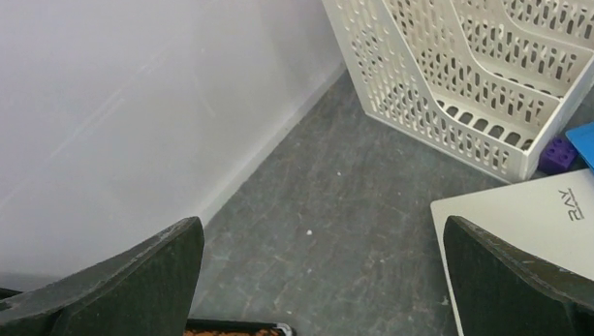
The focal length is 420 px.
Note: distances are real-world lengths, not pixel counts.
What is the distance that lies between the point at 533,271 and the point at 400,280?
0.444 meters

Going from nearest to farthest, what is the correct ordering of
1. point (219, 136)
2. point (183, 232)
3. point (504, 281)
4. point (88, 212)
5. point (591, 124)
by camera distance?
1. point (504, 281)
2. point (183, 232)
3. point (591, 124)
4. point (88, 212)
5. point (219, 136)

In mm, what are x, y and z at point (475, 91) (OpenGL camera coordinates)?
(244, 104, -554)

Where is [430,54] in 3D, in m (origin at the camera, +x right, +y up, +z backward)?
(0.183, 0.154, -0.559)

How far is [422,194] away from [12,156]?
1.581 ft

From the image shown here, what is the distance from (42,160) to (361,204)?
391 mm

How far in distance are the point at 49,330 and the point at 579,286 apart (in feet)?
0.323

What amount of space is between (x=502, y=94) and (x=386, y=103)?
0.153 m

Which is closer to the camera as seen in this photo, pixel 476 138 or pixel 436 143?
pixel 476 138

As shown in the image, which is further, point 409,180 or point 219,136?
point 219,136

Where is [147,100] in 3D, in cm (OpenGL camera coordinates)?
(-18.5, 8.5, -53.9)

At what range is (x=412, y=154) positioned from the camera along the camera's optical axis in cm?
59.0

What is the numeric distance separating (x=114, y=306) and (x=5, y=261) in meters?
0.529

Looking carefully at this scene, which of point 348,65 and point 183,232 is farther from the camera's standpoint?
point 348,65

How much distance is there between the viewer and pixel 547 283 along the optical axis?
0.271 feet

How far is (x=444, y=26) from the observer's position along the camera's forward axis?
1.625 feet

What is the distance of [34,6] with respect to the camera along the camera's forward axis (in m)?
0.417

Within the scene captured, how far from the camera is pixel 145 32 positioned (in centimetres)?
49.7

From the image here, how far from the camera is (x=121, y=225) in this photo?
0.601 m

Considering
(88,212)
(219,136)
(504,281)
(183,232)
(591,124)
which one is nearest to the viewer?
(504,281)

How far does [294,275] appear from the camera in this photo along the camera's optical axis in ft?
1.860

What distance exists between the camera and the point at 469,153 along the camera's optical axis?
528 millimetres

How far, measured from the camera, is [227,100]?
2.039ft
